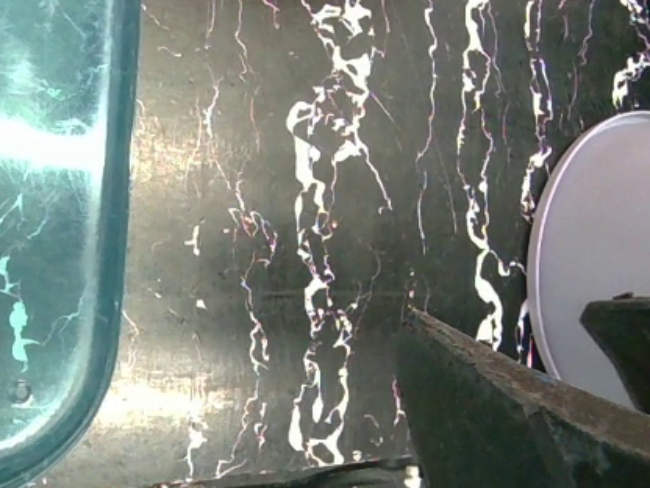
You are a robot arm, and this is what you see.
Given point x=102, y=86 and point x=552, y=282, return the one closer to the camera. Answer: point x=102, y=86
Which would the camera see as farther away: point x=5, y=72 or point x=386, y=470? Answer: point x=386, y=470
What's the camera depth reading for point x=19, y=399? Report lengths in mm. Digits only. Answer: 310
Depth estimate for point x=155, y=124, please. Report lengths in mm. Digits only. Answer: 350
depth of point x=282, y=385
Report lengths in mm. Digits only. Answer: 394
How far do you reckon point x=282, y=385 is from point x=102, y=86? Report lengths in mm. Digits only. Answer: 195
How far apart are point x=552, y=282 and point x=386, y=470 in real space, point to point? Report lengths in mm. Digits only. Answer: 171
Can you estimate how far point x=19, y=399 is from point x=155, y=124? Report lengths in mm. Digits only. Answer: 157
